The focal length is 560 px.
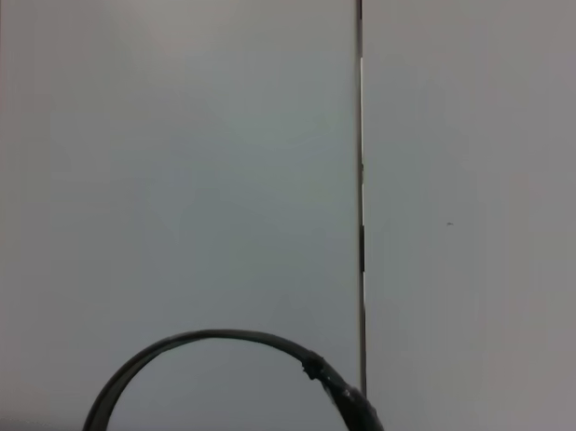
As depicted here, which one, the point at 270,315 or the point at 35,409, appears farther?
the point at 35,409

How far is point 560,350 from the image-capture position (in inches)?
18.32

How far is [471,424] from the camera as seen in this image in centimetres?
48.0

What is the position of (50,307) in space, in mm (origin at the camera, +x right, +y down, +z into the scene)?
(-246, 96, 593)

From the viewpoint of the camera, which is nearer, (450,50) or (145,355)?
(450,50)

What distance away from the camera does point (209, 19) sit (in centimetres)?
56.7

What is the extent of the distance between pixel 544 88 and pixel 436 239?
0.513ft

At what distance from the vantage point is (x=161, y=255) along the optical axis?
0.57 metres

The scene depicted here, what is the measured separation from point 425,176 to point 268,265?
0.17m

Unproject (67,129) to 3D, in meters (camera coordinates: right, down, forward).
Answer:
(-0.231, -0.090, 0.599)

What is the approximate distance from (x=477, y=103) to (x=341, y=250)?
176mm

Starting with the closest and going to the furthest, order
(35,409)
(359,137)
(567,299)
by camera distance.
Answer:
(567,299)
(359,137)
(35,409)

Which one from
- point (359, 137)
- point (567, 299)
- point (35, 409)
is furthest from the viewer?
point (35, 409)

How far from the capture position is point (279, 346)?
529 millimetres

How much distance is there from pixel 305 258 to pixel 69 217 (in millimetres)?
255

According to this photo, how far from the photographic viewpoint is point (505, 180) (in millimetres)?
484

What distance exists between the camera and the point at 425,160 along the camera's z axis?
1.650 feet

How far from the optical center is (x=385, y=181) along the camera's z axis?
1.678 ft

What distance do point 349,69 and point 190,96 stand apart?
0.528 feet

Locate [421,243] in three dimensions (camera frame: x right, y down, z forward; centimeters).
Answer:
(11.9, 2.5, 50.0)

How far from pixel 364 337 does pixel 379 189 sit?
5.31 inches

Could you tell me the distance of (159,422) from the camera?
556mm

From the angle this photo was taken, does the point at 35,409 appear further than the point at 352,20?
Yes
